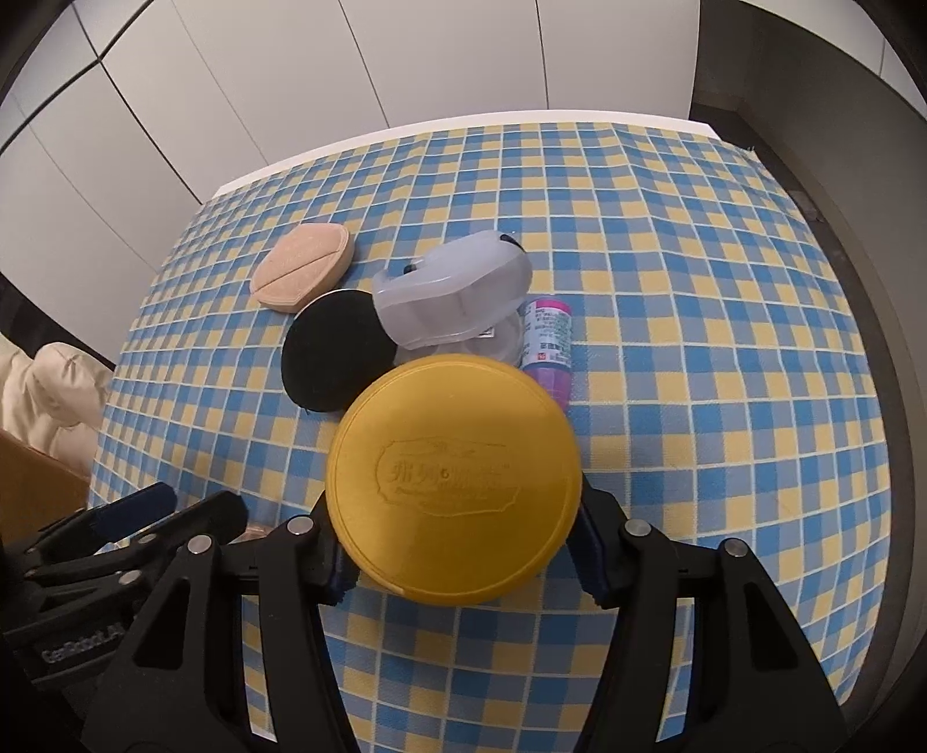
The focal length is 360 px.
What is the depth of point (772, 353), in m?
0.121
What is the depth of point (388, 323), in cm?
10.9
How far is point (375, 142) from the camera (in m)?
0.258
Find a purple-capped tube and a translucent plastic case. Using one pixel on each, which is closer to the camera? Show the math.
Purple-capped tube: at (548, 348), depth ≈ 13.5 cm
Translucent plastic case: at (455, 296), depth ≈ 10.6 cm
Comparison: 10.6 < 13.5
Closer to the camera: translucent plastic case
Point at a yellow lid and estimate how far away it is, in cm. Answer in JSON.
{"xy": [455, 478], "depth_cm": 7.8}
